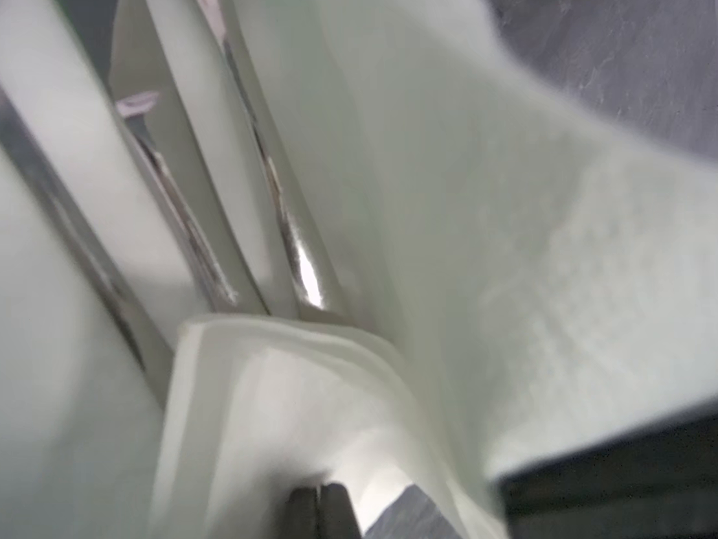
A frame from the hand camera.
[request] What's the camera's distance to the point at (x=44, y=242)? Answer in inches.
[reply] 2.5
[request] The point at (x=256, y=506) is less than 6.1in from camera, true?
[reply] Yep
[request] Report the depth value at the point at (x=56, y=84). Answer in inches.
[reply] 2.5
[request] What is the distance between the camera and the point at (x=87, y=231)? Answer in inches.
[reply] 2.7
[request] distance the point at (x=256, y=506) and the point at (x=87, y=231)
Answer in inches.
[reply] 2.3
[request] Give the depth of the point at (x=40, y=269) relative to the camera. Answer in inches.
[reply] 2.5
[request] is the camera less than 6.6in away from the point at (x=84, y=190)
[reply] Yep
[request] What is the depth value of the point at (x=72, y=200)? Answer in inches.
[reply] 2.6
